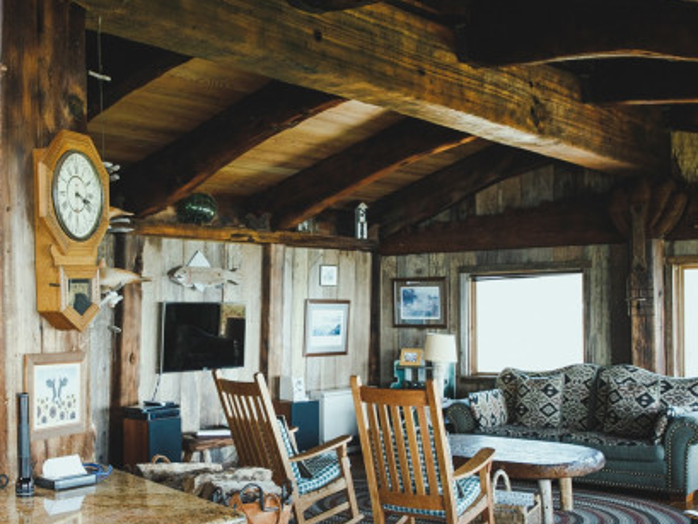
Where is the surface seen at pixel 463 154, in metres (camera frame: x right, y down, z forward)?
(1.08, -1.03, 8.39)

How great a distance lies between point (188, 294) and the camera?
7.07m

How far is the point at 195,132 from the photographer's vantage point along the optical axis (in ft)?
19.6

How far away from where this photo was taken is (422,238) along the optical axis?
885 centimetres

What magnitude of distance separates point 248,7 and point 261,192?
13.5 ft

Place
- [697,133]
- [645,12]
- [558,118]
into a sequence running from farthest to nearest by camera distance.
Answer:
[697,133] → [558,118] → [645,12]

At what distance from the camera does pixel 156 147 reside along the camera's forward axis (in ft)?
20.2

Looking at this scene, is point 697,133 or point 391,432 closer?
point 391,432

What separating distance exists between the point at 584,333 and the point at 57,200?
20.7 feet

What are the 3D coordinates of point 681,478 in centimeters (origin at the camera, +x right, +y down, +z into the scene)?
(228, 151, 605)

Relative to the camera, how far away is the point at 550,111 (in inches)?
219

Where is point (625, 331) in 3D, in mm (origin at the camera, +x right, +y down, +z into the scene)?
(2406, 633, 7731)

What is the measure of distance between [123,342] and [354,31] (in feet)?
11.0

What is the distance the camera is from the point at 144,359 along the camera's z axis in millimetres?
6611

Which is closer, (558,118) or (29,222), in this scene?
(29,222)

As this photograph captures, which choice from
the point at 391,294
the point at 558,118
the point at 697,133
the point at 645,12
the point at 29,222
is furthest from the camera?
the point at 391,294

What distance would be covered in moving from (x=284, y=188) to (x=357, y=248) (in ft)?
4.99

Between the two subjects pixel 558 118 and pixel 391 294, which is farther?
pixel 391 294

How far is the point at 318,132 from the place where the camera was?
6.75m

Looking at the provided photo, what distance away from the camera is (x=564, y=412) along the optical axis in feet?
22.9

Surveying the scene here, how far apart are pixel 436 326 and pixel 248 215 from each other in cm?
238

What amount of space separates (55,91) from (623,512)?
4.69 metres

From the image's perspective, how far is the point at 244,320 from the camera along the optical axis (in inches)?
297
